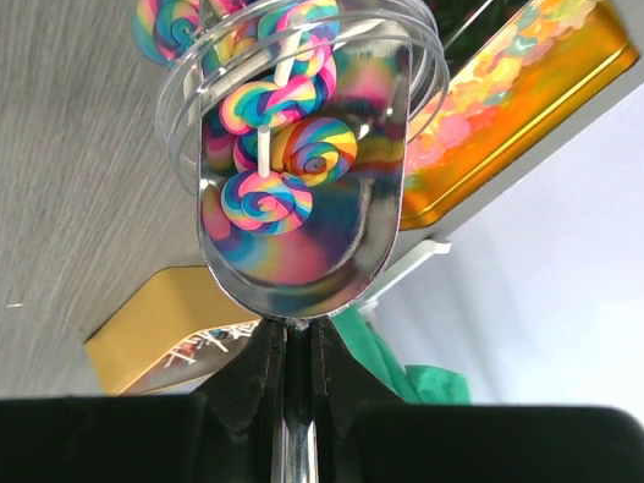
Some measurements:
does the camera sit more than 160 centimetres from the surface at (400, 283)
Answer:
No
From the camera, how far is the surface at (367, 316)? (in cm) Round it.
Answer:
Roughly 76 centimetres
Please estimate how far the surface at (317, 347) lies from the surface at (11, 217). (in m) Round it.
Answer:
Roughly 0.17 metres
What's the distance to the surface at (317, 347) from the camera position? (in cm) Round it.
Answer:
Roughly 10 centimetres
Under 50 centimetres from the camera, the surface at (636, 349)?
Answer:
No
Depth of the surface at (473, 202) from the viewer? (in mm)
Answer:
Roughly 637 millimetres
